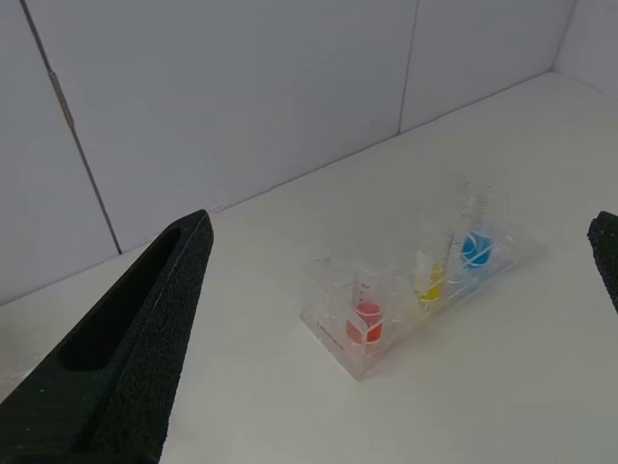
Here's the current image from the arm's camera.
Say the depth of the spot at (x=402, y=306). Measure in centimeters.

44.2 cm

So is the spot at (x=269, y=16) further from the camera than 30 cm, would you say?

yes

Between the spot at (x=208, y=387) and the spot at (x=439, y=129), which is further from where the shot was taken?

the spot at (x=439, y=129)

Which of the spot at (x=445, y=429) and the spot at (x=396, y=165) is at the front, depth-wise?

the spot at (x=445, y=429)

